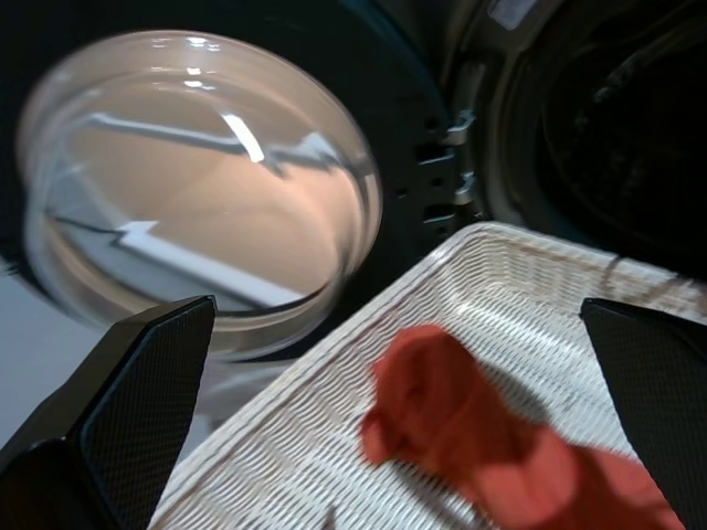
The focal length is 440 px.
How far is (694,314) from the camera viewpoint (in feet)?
1.12

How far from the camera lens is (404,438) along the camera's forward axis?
291 mm

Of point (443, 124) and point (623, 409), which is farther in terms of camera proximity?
point (443, 124)

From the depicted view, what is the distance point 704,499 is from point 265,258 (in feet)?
1.08

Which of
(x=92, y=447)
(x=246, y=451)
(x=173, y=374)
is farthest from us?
(x=246, y=451)

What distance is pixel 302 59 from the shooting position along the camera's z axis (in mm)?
294

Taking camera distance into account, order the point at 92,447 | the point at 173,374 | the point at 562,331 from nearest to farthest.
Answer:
the point at 92,447 → the point at 173,374 → the point at 562,331

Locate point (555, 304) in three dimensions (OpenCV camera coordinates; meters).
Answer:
(0.193, 0.033, 0.408)

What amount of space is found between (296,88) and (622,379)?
0.910 feet

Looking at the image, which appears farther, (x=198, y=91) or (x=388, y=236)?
(x=388, y=236)

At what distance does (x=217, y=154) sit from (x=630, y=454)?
1.197 ft

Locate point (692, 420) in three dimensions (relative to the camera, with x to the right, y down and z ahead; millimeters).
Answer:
(59, 26, 74)

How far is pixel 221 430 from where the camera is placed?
26.4 cm

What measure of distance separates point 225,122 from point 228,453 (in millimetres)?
222

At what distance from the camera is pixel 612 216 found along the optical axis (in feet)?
1.44

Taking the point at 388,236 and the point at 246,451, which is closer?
the point at 246,451

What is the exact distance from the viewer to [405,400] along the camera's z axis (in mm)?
291

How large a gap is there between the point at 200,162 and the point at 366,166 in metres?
0.13

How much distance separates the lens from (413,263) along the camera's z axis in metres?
0.43

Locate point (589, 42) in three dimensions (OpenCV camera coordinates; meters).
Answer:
(0.163, -0.156, 0.292)

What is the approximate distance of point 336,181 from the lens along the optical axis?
345 mm

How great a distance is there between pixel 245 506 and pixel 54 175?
280mm

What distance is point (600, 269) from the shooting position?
0.38 m
